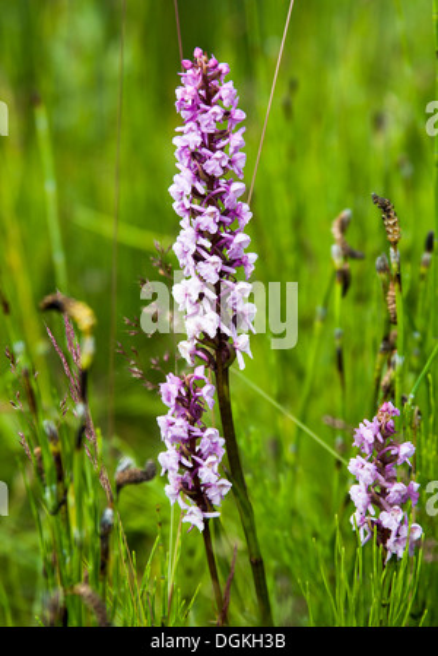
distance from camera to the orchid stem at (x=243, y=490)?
44.7 cm.
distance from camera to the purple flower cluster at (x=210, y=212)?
41.1 cm.
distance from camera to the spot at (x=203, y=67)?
41.8 cm.
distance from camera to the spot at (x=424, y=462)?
51.0 cm.
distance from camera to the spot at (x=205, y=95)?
41.9 cm.
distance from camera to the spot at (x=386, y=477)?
44.2 cm.
